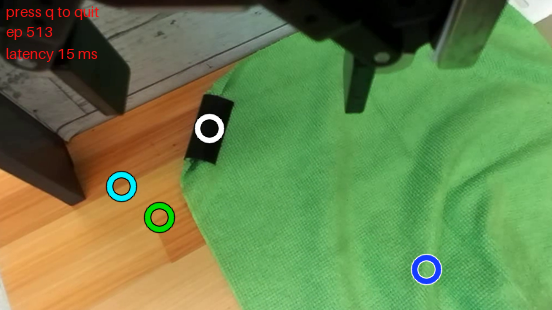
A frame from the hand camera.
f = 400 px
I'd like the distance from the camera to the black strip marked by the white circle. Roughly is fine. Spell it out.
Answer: Twenty-eight centimetres
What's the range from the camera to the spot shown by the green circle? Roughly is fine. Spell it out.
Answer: Twenty-six centimetres
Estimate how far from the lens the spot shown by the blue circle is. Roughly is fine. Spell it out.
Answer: Twenty-six centimetres
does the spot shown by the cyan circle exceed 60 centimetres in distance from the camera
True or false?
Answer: False
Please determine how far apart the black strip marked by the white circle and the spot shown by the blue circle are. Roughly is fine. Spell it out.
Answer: Seventeen centimetres
